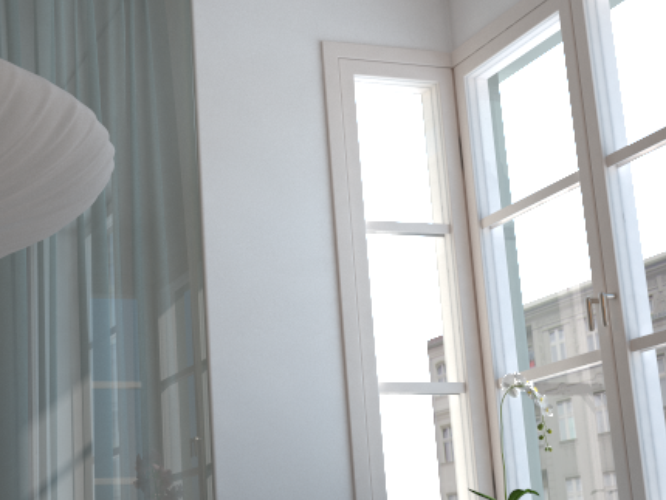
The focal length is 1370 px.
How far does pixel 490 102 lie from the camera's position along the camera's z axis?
40.4 metres

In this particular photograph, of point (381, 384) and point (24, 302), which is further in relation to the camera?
point (381, 384)

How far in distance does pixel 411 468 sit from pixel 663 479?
348 inches

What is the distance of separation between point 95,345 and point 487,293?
1.32 metres

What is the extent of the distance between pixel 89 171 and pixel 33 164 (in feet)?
0.62

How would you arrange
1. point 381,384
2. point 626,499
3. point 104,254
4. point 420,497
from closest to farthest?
point 626,499, point 104,254, point 381,384, point 420,497

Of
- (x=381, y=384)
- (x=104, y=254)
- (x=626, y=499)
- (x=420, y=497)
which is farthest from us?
(x=420, y=497)

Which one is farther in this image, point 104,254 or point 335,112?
point 335,112

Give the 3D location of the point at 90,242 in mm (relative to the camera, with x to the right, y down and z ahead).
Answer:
(-731, -23, 4083)

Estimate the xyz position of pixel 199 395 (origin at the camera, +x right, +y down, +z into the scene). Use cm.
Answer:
(-40, 44, 411)

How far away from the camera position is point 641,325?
1498 inches

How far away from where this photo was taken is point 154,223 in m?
4.19

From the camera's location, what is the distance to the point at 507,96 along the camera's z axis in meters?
31.4

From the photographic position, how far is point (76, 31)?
13.9ft

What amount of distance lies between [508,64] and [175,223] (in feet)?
120

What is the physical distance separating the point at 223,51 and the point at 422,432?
92.7ft

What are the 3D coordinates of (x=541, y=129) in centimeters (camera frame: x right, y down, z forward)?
(457, -268, 3096)

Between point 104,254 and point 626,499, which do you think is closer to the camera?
point 626,499

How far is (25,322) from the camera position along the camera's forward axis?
394 centimetres

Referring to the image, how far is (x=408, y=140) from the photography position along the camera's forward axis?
3310 centimetres

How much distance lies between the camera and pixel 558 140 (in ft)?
101

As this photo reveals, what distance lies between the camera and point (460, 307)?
4.56m

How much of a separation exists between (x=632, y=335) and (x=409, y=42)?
17319 millimetres
